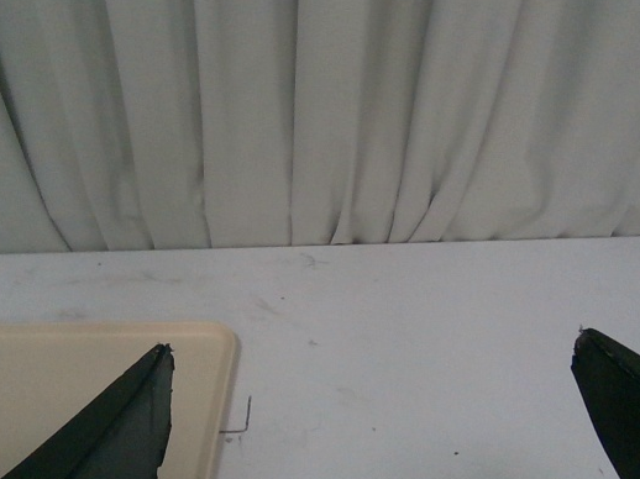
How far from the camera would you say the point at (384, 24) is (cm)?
48.1cm or so.
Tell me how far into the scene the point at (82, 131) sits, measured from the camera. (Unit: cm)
Roughly 49.7cm.
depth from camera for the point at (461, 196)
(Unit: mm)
Its depth is about 584mm.
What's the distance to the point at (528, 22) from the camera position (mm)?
I'd say 480mm.
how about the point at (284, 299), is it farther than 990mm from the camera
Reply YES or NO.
NO
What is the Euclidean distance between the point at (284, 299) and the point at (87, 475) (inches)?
I get 18.7in.
